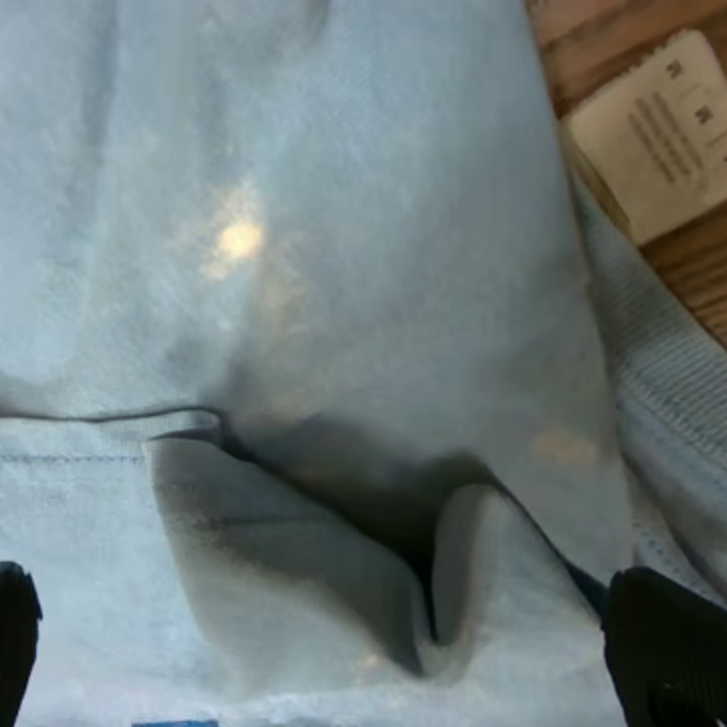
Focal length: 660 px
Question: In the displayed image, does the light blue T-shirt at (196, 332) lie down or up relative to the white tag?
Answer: Down

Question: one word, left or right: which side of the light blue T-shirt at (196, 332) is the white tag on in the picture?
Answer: Right

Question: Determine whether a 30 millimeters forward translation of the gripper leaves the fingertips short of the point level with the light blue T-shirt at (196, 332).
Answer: Yes

